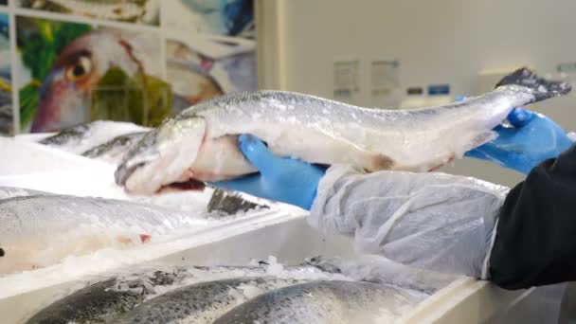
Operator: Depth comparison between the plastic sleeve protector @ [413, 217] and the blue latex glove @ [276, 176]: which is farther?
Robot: the blue latex glove
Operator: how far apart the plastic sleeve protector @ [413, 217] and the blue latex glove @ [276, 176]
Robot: 248mm
